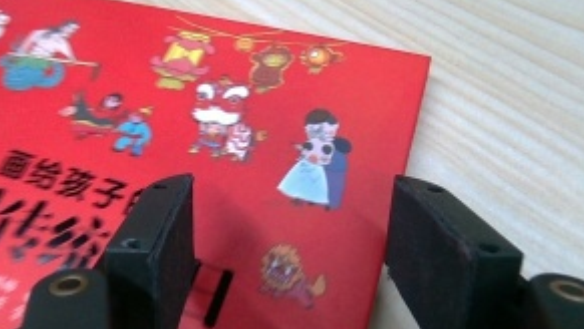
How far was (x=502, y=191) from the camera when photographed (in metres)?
0.131

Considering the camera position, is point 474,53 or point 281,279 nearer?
point 281,279

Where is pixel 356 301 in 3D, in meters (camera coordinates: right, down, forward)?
(0.014, 0.031, 0.099)

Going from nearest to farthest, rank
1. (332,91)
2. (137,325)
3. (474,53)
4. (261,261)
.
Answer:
1. (137,325)
2. (261,261)
3. (332,91)
4. (474,53)

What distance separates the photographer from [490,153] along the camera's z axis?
137mm

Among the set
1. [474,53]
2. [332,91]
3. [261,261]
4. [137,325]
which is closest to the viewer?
[137,325]

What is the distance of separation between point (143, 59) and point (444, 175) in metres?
0.103

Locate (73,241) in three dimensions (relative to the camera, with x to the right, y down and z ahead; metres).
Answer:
(-0.054, 0.019, 0.102)

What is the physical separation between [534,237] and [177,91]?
111mm

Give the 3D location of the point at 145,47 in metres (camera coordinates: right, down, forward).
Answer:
(-0.051, -0.040, 0.147)

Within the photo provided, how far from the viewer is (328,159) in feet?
0.371

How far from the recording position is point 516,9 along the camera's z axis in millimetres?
165

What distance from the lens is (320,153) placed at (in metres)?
0.114

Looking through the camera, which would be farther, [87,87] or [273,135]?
[87,87]

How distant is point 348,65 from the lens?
0.140 metres

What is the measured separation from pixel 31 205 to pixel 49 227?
0.017 metres

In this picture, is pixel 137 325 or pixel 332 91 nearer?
pixel 137 325

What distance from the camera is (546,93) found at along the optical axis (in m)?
0.147

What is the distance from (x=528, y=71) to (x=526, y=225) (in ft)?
0.181

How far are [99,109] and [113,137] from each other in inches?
0.59

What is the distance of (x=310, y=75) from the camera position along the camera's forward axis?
13.3 cm

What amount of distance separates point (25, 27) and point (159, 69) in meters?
0.059

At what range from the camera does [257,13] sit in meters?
0.167
